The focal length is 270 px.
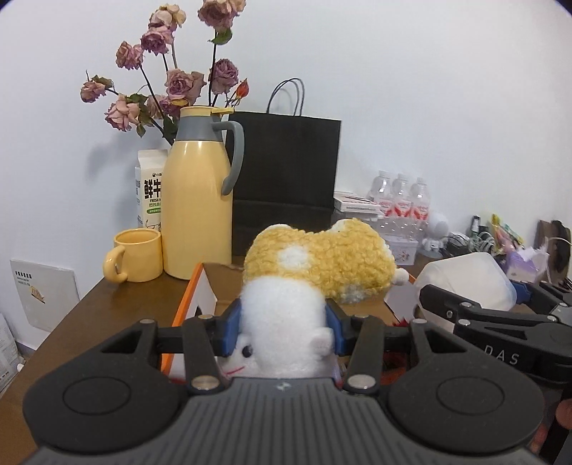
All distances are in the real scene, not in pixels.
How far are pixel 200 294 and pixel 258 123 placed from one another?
1.293 feet

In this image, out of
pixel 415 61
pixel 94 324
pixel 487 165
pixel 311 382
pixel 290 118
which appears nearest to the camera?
pixel 311 382

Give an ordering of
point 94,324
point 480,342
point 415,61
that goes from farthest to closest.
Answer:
point 415,61 > point 94,324 > point 480,342

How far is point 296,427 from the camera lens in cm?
4.5

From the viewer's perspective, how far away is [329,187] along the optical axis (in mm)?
583

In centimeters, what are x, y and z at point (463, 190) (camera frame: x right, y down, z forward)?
(59.4, -16.2, 73.0)

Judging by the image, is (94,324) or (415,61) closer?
(94,324)

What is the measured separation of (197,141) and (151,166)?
140mm

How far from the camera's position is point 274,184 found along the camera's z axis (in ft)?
1.91

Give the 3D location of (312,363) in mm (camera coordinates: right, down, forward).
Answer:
(13, 56, 111)

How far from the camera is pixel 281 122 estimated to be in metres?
0.55

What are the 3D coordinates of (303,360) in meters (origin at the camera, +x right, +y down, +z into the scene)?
(0.008, 0.054, 0.111)

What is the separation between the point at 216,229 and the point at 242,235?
14.1cm

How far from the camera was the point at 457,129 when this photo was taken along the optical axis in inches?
26.30

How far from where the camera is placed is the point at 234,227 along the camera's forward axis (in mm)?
597

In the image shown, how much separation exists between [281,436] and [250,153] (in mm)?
572

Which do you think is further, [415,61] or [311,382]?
[415,61]

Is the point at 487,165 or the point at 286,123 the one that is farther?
the point at 487,165

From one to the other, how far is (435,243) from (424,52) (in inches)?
23.73

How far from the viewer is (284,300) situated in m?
0.13

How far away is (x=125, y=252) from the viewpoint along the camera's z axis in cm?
40.8

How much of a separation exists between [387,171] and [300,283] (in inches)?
26.19

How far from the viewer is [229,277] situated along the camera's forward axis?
390 millimetres
